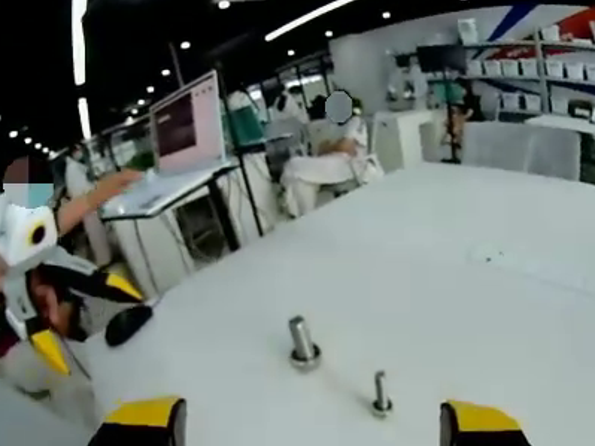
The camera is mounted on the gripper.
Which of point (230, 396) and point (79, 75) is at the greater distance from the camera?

Looking at point (230, 396) and point (79, 75), the one further back is point (79, 75).

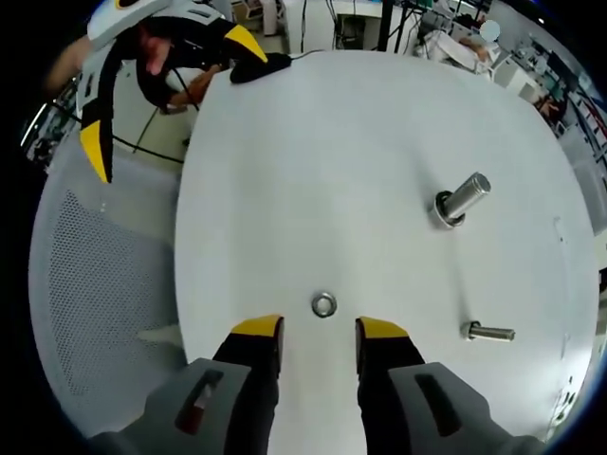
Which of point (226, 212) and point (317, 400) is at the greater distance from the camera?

Looking at point (226, 212) and point (317, 400), the one further back is point (226, 212).

